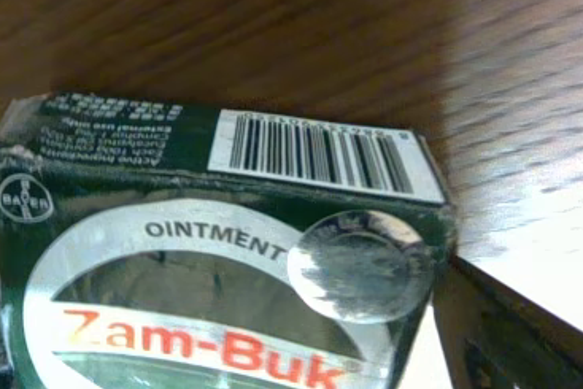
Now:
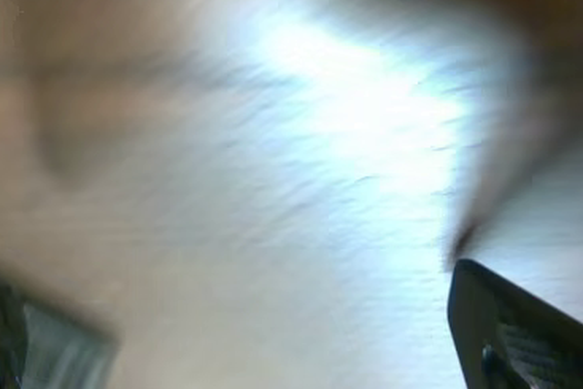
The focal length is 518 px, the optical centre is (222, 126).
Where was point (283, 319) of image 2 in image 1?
out of view
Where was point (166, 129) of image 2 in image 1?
out of view
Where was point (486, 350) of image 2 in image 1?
on the gripper
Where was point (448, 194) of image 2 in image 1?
out of view
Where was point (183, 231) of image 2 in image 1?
out of view
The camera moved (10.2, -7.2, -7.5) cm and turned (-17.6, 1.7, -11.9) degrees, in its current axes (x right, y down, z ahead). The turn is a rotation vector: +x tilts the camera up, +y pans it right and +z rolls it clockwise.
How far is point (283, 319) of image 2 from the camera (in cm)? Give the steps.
Match in image 1: out of view, so can't triangulate
Depth ≈ 12.8 cm
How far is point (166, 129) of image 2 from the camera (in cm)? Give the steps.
Match in image 1: out of view, so can't triangulate
Depth ≈ 9.4 cm
